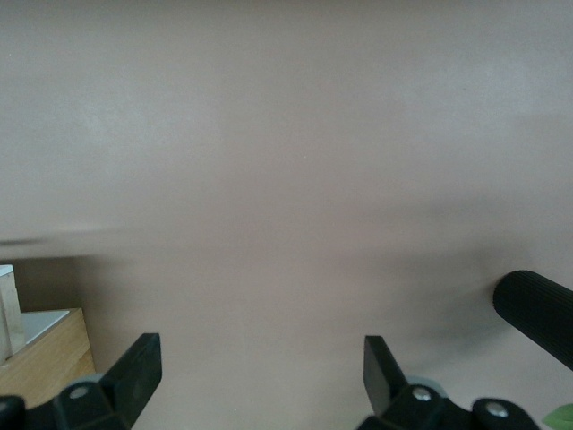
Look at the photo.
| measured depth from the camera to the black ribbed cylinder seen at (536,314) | 19.5 inches. |
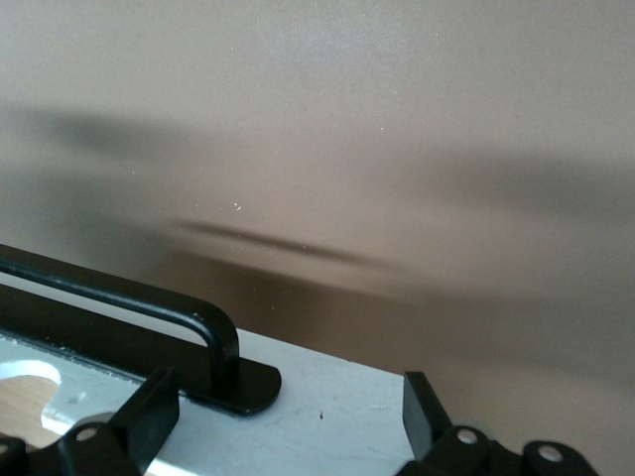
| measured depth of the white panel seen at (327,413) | 6.2 inches. |
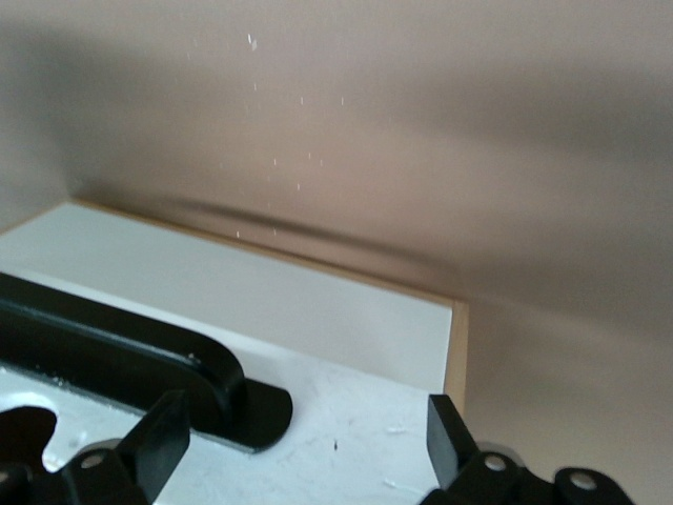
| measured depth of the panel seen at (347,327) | 9.8 inches. |
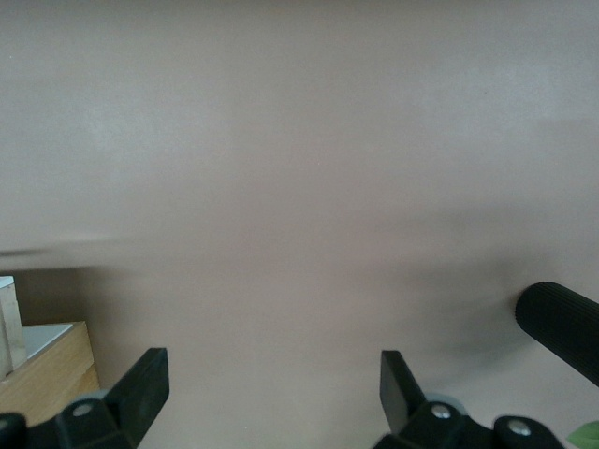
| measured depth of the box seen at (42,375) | 18.9 inches. |
